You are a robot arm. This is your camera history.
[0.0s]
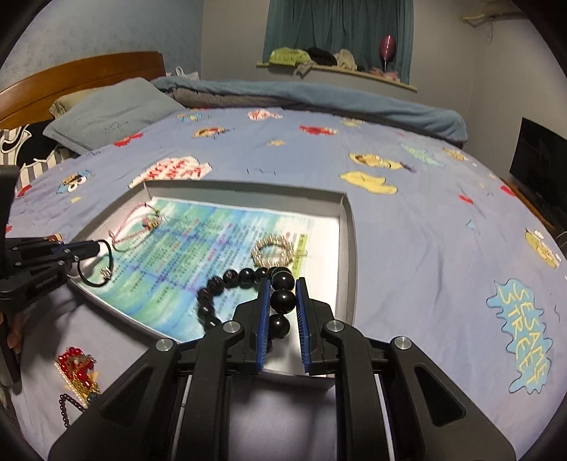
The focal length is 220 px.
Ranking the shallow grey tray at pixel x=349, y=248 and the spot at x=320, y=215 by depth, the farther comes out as the spot at x=320, y=215.
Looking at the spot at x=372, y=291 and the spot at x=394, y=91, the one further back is the spot at x=394, y=91.
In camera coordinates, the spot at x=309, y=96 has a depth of 91.4 centimetres.
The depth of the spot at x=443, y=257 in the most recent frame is 19.5 centimetres.
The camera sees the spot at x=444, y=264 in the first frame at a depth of 18.7 centimetres.
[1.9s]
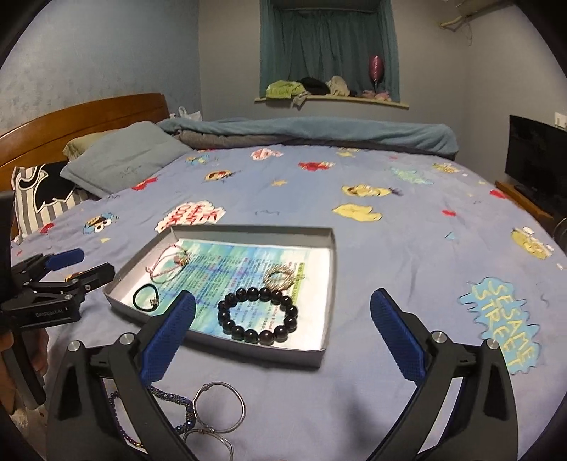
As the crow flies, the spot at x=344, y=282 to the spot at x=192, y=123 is 135.6 centimetres.
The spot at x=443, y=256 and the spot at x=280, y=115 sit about 221.0 centimetres from each other.
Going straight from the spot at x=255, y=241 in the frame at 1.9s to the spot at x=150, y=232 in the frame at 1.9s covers 25.2 centimetres.
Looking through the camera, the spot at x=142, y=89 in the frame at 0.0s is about 80.0 centimetres away.
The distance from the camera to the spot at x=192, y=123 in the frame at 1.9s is 118.9 centimetres.
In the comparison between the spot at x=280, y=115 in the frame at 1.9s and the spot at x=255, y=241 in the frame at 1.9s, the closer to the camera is the spot at x=255, y=241 in the frame at 1.9s.
